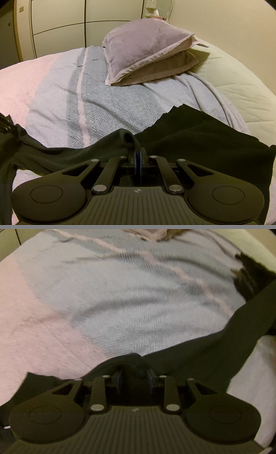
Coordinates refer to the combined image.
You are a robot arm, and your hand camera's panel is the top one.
(1) What's the length of the vector from pixel column 83, row 43 to the mauve velvety pillow at column 146, row 47?
A. 24.6 cm B. 80.1 cm C. 44.4 cm D. 144.5 cm
Solution: D
(2) Distance of pixel column 83, row 43 from camera < 300 cm?
A. Yes B. No
Solution: A
(3) What depth would a depth sensor at the camera report for pixel column 226, row 77?
A. 41.6 cm B. 63.9 cm
Solution: A
(4) When you look at this photo, can you tell me which of the two, pixel column 194, row 86 or pixel column 96, row 14, is positioned farther away from the camera that took it?
A. pixel column 96, row 14 B. pixel column 194, row 86
Solution: A
(5) what is distance of the mauve velvety pillow at column 146, row 47 to the camera
A. 21.8 cm B. 42.8 cm C. 60.0 cm D. 30.6 cm
Solution: B
(6) which is nearer, pixel column 45, row 29 or pixel column 240, row 97
A. pixel column 240, row 97 B. pixel column 45, row 29
Solution: A
